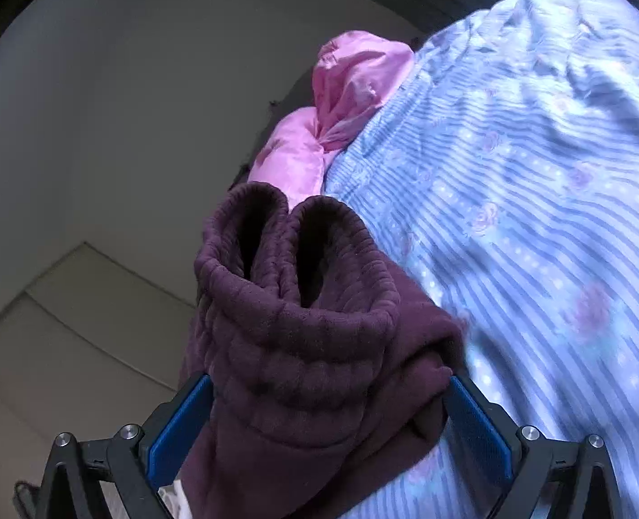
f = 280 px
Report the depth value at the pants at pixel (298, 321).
Approx. 83 millimetres
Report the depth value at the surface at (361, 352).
Approx. 87 millimetres
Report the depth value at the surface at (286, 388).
Approx. 82 millimetres
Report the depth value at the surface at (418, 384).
Approx. 94 millimetres
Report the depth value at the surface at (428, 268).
Approx. 156 millimetres
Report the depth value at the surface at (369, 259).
Approx. 126 millimetres
